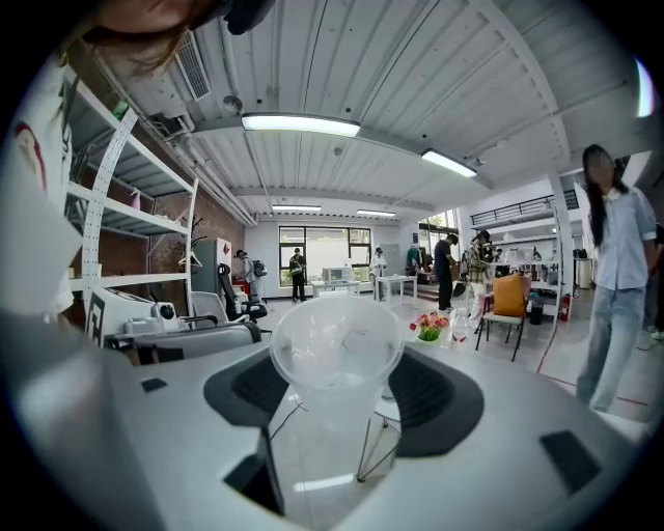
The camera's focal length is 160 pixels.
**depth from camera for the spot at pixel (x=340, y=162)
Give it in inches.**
Roughly 98.8 inches

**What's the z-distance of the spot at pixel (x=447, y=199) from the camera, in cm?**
Roughly 375.5 centimetres

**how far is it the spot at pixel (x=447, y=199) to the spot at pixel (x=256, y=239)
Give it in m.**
Roughly 6.140 metres

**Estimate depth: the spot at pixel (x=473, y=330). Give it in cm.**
Roughly 187.6 centimetres

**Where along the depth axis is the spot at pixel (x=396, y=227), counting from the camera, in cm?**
Roughly 559.6 centimetres

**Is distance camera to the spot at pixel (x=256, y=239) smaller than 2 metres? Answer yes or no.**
No

